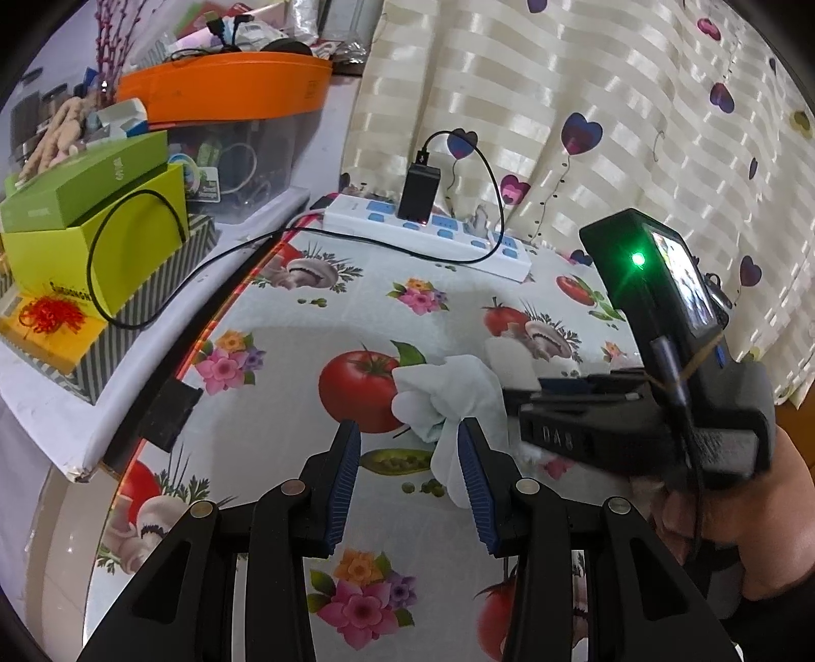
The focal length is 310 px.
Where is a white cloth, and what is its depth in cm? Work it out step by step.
Position in the image: (437, 396)
Endpoints: (426, 441), (501, 392)
Apparent size = √((501 - 426)² + (441 - 392)²) = 90 px
Physical size ≈ 5.3 cm
Distance from the camera = focal length × physical size / apparent size = 310 × 5.3 / 90 = 18.3 cm
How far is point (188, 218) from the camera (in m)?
0.261
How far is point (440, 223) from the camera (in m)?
0.372
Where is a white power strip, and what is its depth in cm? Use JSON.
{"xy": [445, 238], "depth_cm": 34.4}
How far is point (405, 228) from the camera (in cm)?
33.8
